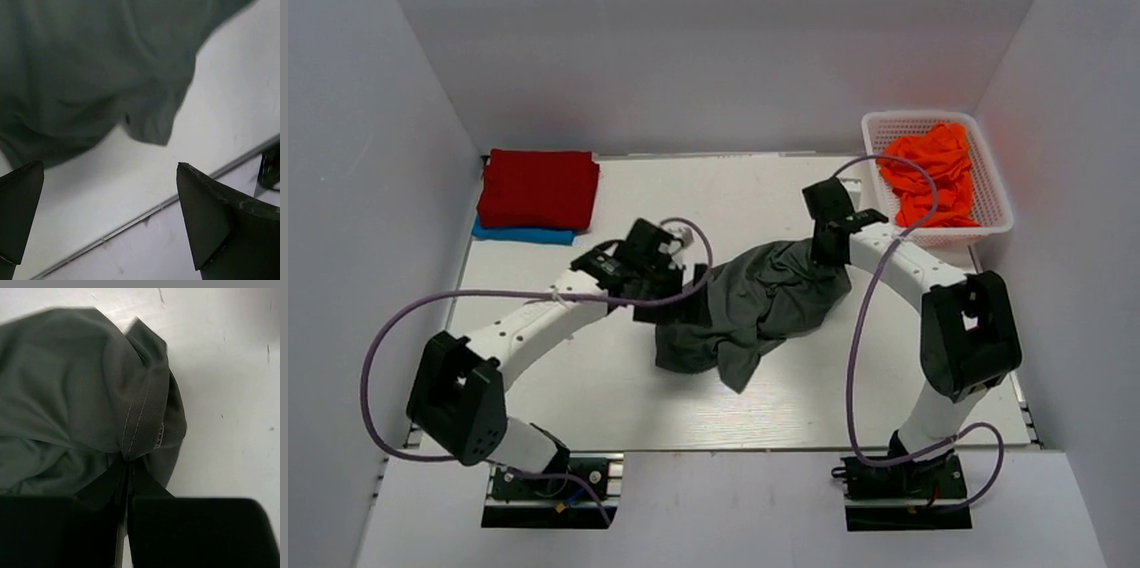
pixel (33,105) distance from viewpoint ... 7.7 in
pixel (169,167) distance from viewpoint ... 13.1 in
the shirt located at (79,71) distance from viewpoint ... 8.0 in
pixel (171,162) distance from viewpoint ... 13.0 in
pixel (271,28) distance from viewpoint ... 12.4 in
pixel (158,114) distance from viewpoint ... 10.7 in
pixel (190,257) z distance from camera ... 18.2 in
